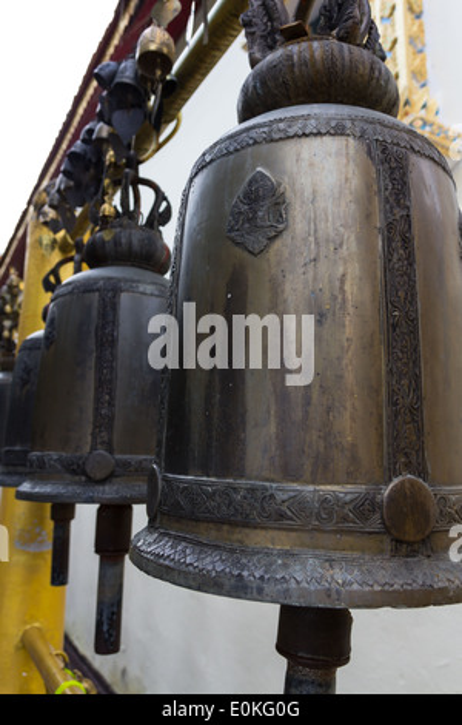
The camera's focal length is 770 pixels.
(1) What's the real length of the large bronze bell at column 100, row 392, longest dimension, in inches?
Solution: about 32.2 inches
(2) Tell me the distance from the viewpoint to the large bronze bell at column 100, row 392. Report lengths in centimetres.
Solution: about 130.4 centimetres
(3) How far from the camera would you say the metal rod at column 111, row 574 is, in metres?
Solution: about 1.339 metres
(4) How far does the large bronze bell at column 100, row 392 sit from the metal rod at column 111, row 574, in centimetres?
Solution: about 31.8 centimetres
